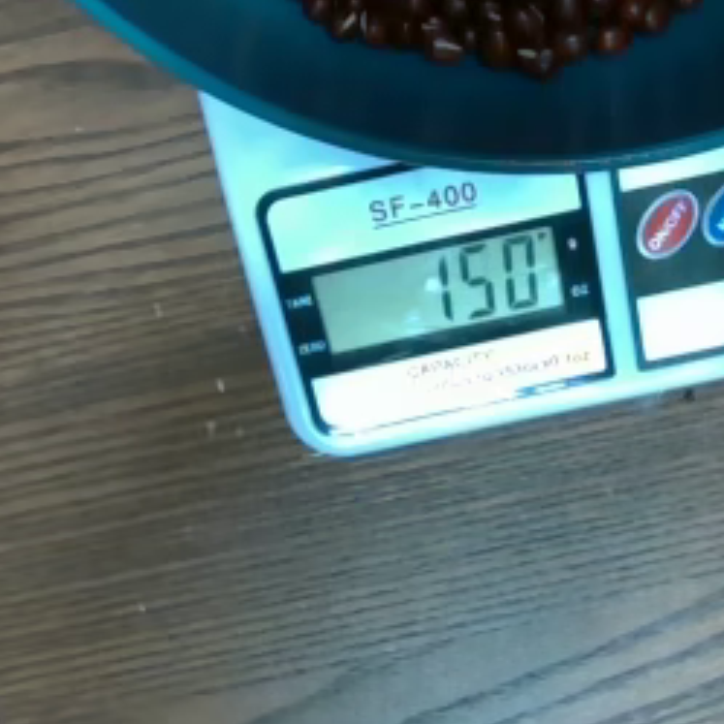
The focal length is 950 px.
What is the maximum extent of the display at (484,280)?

approx. 5.2 cm

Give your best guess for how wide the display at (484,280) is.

approx. 1.8 cm

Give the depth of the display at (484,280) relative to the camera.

approx. 20.5 cm

